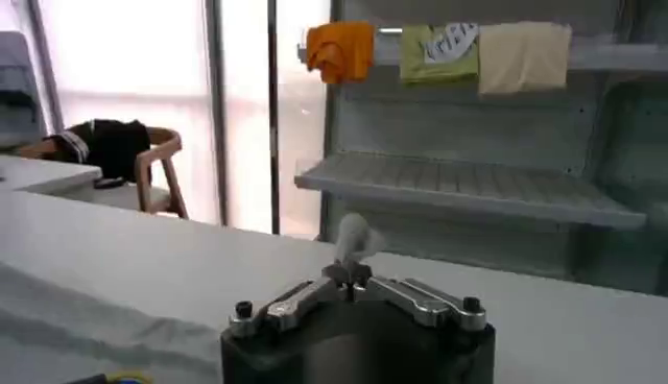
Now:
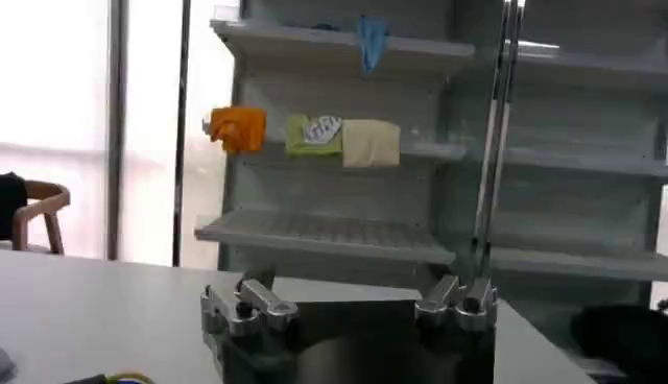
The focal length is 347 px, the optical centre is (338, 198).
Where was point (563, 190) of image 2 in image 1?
out of view
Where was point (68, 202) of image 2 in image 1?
[180, 147]
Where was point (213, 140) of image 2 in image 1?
[310, 70]
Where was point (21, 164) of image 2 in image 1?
[142, 111]
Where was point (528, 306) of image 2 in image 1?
out of view
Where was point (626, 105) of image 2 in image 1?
out of view
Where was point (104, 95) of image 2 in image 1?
[203, 33]
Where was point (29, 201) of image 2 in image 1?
[151, 147]
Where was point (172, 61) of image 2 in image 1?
out of view
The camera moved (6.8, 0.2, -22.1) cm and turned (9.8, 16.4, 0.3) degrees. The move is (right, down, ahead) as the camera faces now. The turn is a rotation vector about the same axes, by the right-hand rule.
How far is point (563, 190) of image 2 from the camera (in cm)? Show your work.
In image 1: out of view, so can't triangulate
Estimated depth ≈ 145.7 cm
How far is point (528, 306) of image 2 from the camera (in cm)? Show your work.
In image 1: out of view, so can't triangulate
Estimated depth ≈ 147.1 cm
